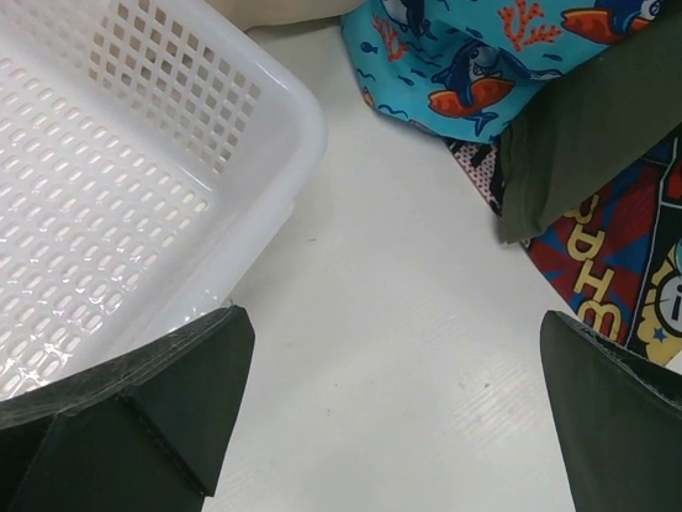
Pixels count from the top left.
lens-to-point at <677, 84> distance: 30.3 cm
the point at <114, 105> distance from viewpoint: 36.5 cm
depth reading for the point at <673, 64>: 30.2 cm
